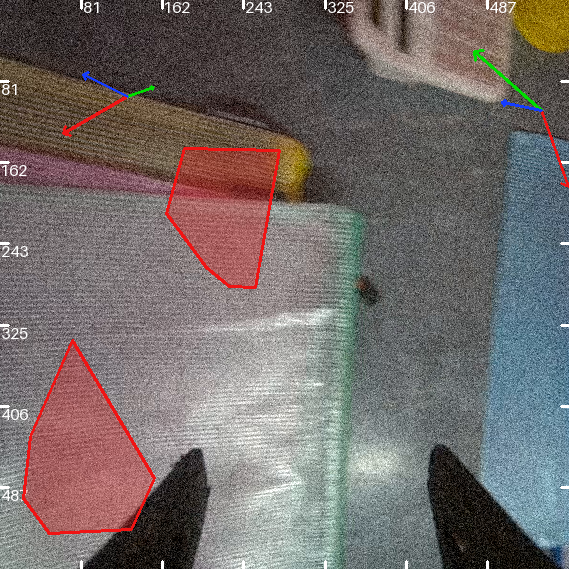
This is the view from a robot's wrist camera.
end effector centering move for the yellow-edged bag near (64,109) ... left: 135 mm, up: 89 mm
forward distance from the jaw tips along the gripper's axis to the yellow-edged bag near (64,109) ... 127 mm
